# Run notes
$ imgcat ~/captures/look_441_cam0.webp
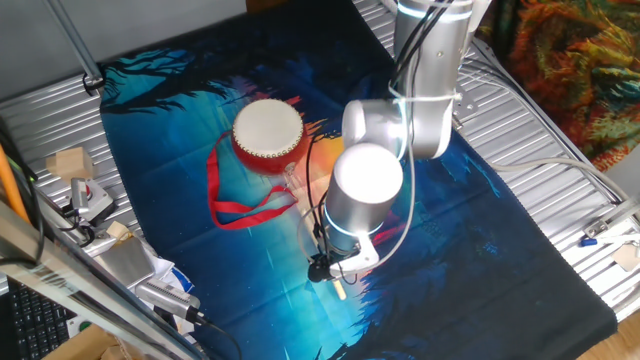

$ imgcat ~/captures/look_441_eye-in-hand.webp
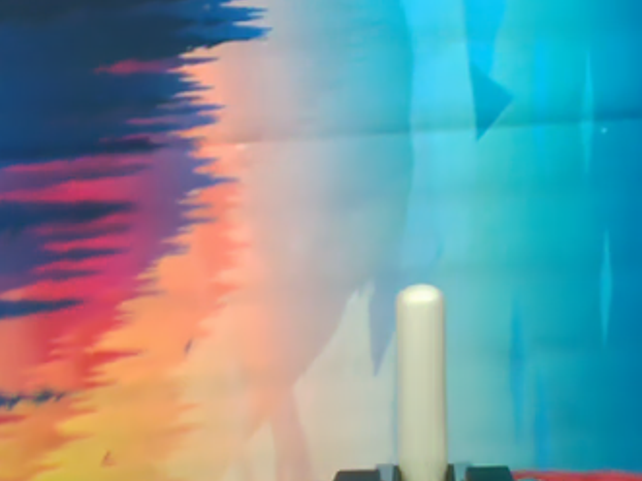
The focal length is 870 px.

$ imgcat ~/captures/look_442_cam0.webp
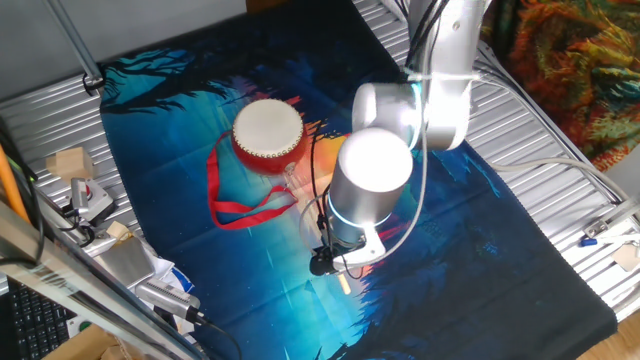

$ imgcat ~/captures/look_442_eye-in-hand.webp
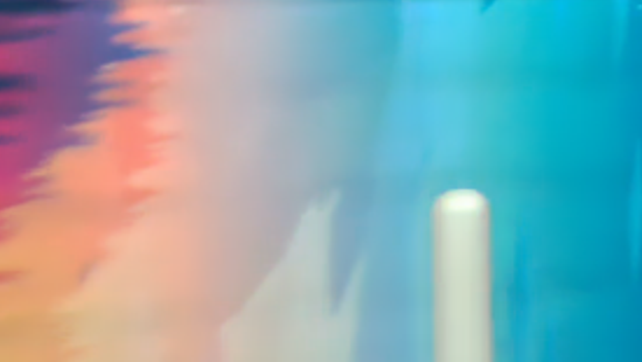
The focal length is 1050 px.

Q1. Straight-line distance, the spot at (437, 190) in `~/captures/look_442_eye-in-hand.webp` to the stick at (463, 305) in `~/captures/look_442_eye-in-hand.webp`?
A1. about 0.234 m

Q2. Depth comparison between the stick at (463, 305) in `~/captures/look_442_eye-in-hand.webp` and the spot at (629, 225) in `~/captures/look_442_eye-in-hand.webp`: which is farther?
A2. the spot at (629, 225) in `~/captures/look_442_eye-in-hand.webp`

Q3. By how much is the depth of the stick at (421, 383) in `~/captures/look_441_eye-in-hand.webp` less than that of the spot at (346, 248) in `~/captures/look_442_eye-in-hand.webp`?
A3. 0.232 m

